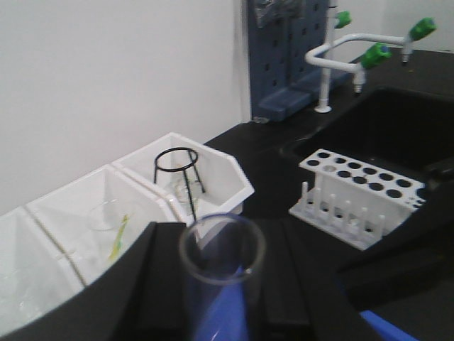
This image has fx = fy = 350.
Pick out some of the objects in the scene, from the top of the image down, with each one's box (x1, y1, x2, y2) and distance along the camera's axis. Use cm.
- blue pegboard: [248, 0, 350, 121]; 106.7 cm
- white lab faucet: [305, 0, 436, 113]; 94.7 cm
- black sink: [292, 88, 454, 181]; 107.9 cm
- white plastic bin: [113, 133, 254, 223]; 68.9 cm
- black wire ring: [155, 147, 199, 173]; 67.8 cm
- white test tube rack: [289, 149, 425, 250]; 57.6 cm
- white plastic bin: [27, 165, 177, 284]; 66.2 cm
- white plastic bin: [0, 207, 84, 335]; 56.1 cm
- yellow plastic stick: [108, 215, 130, 261]; 59.9 cm

